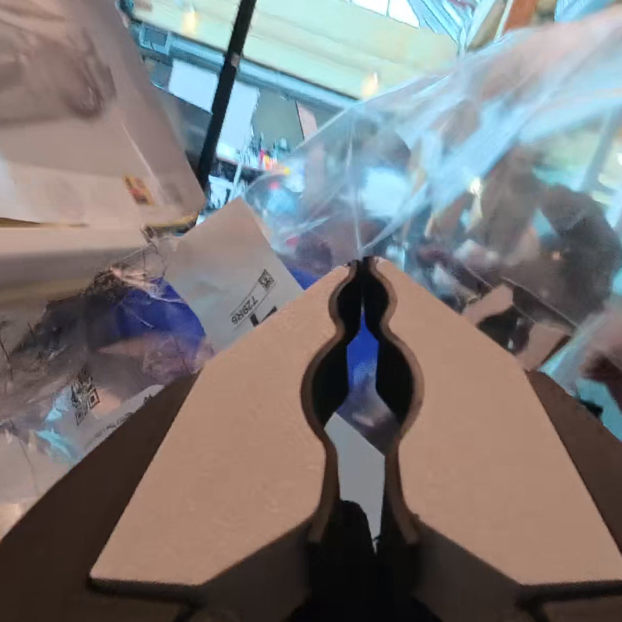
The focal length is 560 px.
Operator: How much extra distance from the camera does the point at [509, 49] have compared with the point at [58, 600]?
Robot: About 163 mm
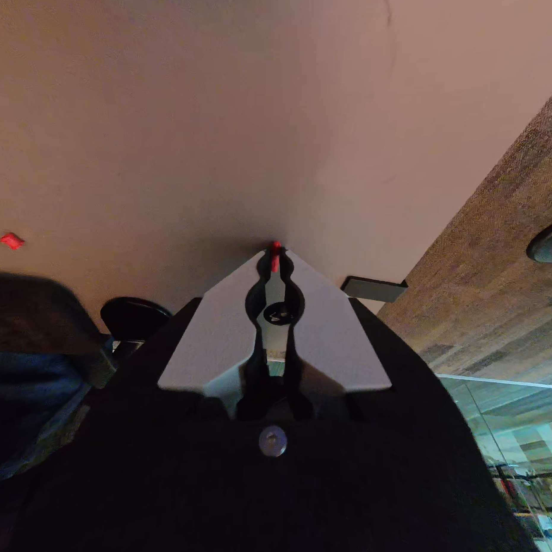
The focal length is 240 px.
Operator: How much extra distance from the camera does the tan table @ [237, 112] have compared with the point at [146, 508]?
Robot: About 63 mm
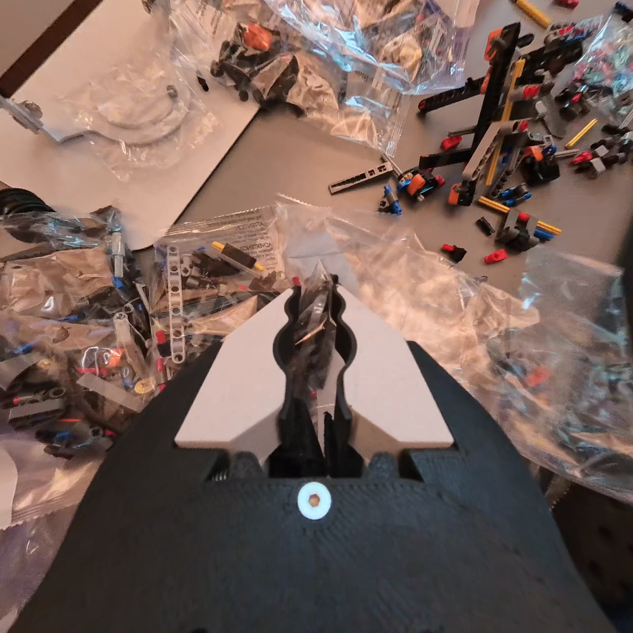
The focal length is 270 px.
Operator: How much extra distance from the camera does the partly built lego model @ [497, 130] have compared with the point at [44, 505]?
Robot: About 28 mm
